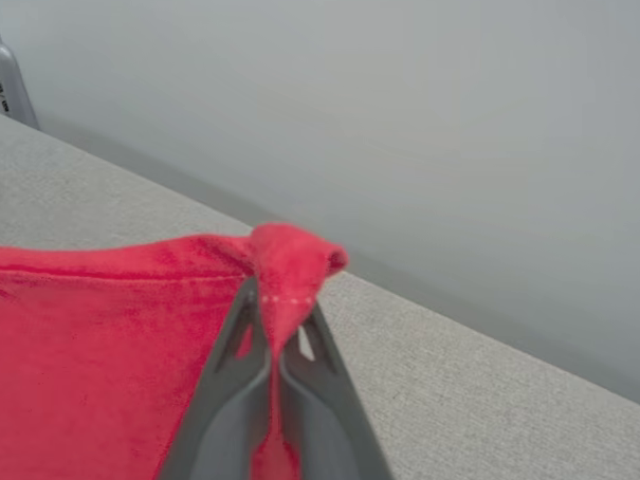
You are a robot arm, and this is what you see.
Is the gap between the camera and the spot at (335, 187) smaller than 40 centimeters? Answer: no
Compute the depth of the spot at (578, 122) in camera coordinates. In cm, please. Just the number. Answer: 40.7
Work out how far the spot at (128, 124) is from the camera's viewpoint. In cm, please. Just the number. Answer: 69.3
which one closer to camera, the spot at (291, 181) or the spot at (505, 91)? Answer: spot at (505, 91)
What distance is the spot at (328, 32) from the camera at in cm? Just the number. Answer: 45.6
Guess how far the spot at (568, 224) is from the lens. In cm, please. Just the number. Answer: 46.3
